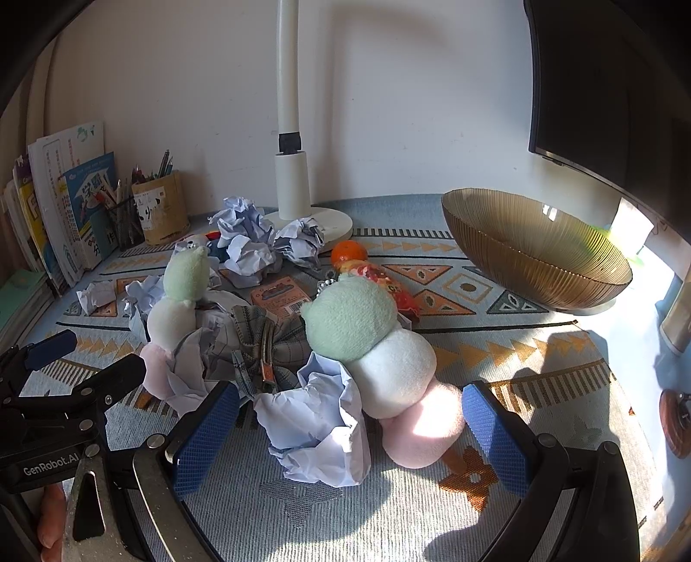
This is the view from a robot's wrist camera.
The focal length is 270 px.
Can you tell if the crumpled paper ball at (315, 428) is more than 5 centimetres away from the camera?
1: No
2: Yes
2
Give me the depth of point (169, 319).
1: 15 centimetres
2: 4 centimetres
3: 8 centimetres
1
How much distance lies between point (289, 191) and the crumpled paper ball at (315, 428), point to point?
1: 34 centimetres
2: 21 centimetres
1
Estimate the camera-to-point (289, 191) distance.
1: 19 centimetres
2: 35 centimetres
2
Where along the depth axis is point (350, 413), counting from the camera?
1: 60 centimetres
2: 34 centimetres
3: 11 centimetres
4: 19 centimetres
3
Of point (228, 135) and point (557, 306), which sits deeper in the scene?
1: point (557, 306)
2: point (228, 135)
2
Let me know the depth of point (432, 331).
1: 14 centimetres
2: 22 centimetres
2
